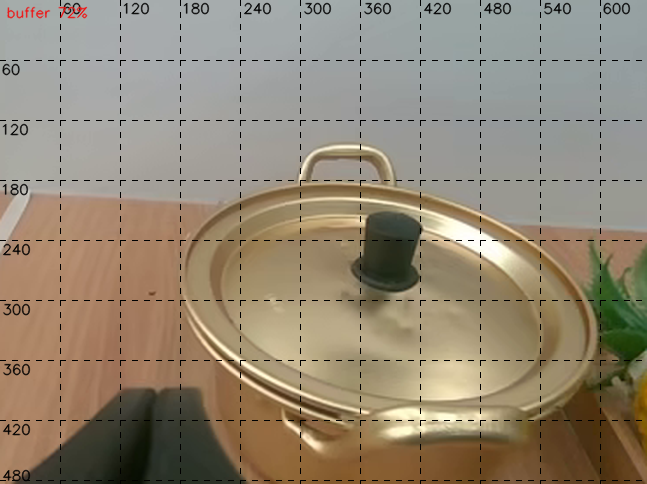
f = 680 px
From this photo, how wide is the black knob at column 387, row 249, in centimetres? 2.1
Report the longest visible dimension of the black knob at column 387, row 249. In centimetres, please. 3.3
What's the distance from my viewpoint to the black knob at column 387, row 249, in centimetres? 27.1
